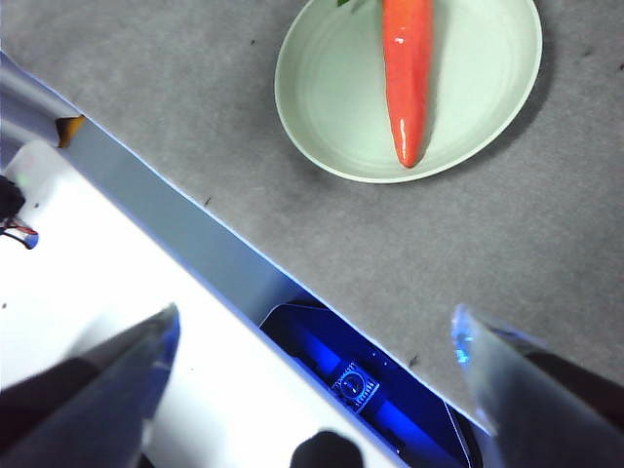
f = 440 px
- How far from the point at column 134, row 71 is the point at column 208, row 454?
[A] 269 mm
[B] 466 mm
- B
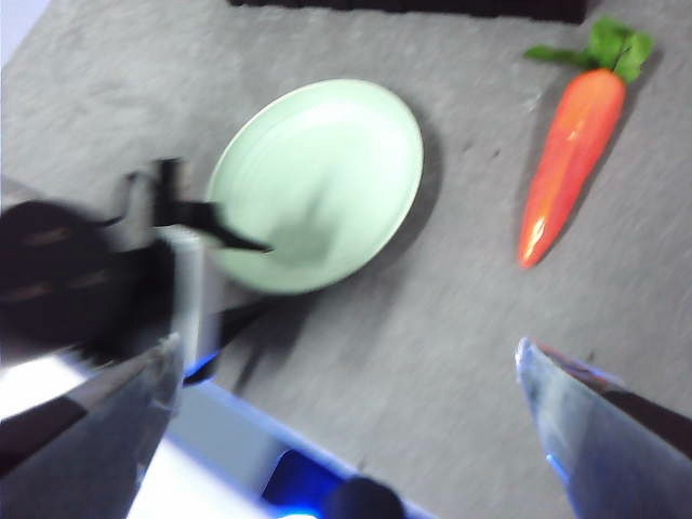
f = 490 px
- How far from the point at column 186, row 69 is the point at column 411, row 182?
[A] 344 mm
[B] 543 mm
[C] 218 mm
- A
